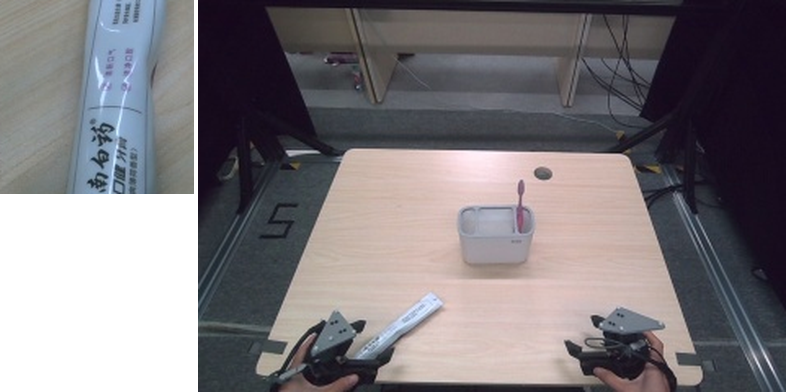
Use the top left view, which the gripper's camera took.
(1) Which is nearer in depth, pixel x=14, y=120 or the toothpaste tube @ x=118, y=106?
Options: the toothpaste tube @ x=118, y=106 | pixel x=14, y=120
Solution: the toothpaste tube @ x=118, y=106
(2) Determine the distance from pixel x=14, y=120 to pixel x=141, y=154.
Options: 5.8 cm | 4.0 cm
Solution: 5.8 cm
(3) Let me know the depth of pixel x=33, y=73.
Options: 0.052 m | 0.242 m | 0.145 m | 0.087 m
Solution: 0.145 m
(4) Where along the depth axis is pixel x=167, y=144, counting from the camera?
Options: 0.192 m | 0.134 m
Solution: 0.134 m
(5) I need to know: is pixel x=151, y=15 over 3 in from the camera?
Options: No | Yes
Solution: Yes
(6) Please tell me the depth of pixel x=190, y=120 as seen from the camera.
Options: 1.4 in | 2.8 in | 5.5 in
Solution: 5.5 in
